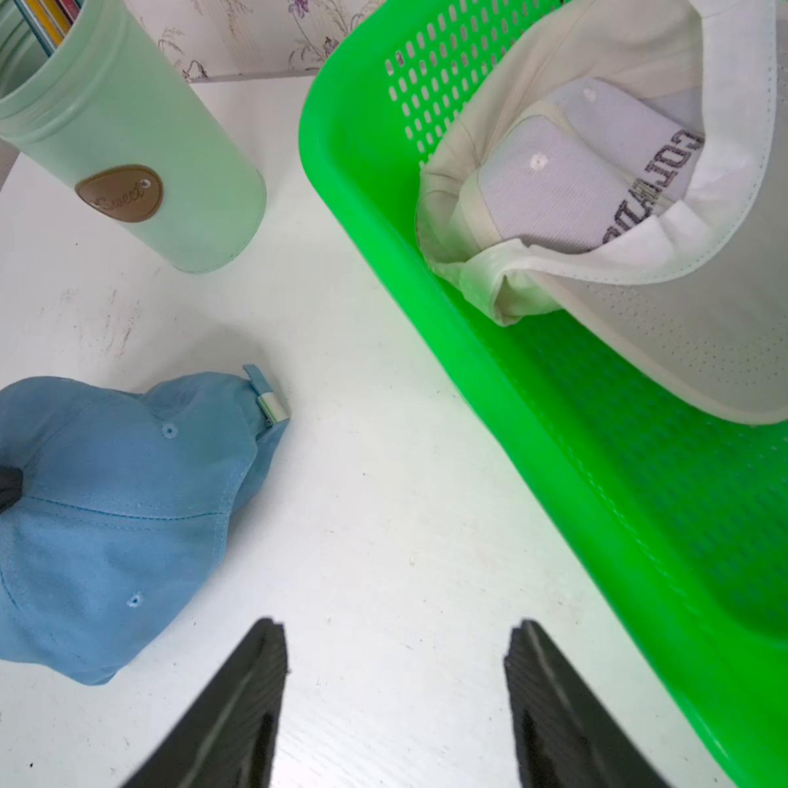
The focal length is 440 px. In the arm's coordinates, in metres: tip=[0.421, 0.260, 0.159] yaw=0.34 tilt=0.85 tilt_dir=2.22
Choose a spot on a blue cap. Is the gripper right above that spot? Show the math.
Blue cap: at (83, 570)
Spot straight below the gripper: (482, 592)
Error right in the picture ~ -0.171 m
Error up in the picture ~ 0.008 m
Picture right, in the arm's axes = (cos(yaw), sin(yaw)) = (cos(0.34), sin(0.34)) = (0.943, 0.333)
Picture up, in the arm's axes = (-sin(yaw), cos(yaw)) = (-0.333, 0.943)
Move = error right * picture right + error up * picture up = -0.171 * (0.943, 0.333) + 0.008 * (-0.333, 0.943) = (-0.164, -0.049) m
Goal = tip + move = (0.421, 0.260) + (-0.164, -0.049) = (0.257, 0.211) m
Length of the move = sqrt((-0.164)**2 + (-0.049)**2) = 0.171 m
Lined up (within 0.02 m)? 0.171 >= 0.02, so no
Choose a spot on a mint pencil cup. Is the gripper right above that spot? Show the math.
Mint pencil cup: at (100, 110)
Spot straight below the gripper: (482, 592)
Error right in the picture ~ -0.180 m
Error up in the picture ~ 0.233 m
Picture right, in the arm's axes = (cos(yaw), sin(yaw)) = (cos(0.34), sin(0.34)) = (0.943, 0.333)
Picture up, in the arm's axes = (-sin(yaw), cos(yaw)) = (-0.333, 0.943)
Move = error right * picture right + error up * picture up = -0.180 * (0.943, 0.333) + 0.233 * (-0.333, 0.943) = (-0.247, 0.160) m
Goal = tip + move = (0.421, 0.260) + (-0.247, 0.160) = (0.174, 0.420) m
Length of the move = sqrt((-0.247)**2 + 0.160**2) = 0.294 m
Lined up (within 0.02 m)? 0.294 >= 0.02, so no
